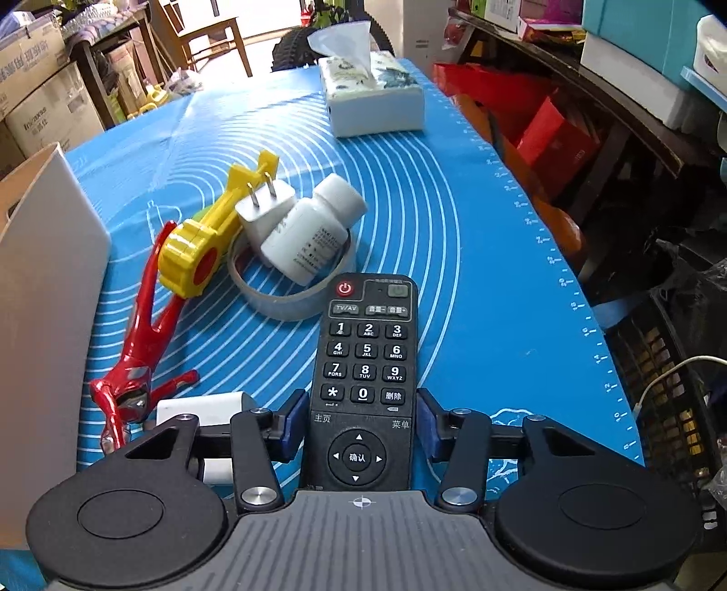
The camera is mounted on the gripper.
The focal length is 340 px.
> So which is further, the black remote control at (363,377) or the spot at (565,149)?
the spot at (565,149)
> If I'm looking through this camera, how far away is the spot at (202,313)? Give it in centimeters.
20.7cm
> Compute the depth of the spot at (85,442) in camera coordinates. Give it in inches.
6.4in
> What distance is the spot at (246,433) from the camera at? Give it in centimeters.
8.4cm
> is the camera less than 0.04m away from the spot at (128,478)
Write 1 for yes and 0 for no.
0
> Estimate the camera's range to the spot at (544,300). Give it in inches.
7.8in
